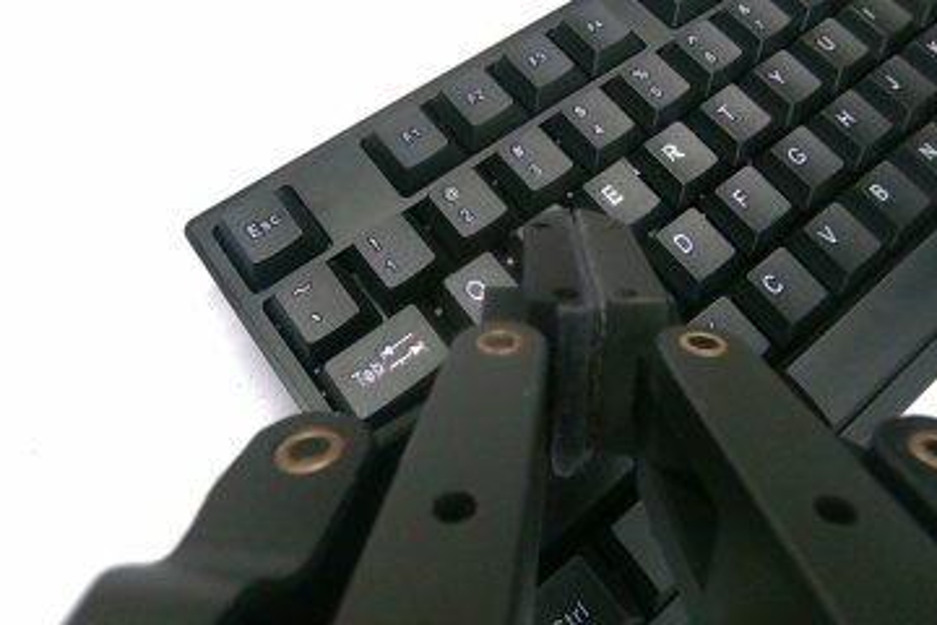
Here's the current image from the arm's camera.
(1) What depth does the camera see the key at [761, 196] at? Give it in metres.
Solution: The camera is 0.127 m from the key at [761, 196].
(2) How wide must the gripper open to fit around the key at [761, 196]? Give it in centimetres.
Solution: Probably around 1.6 cm.
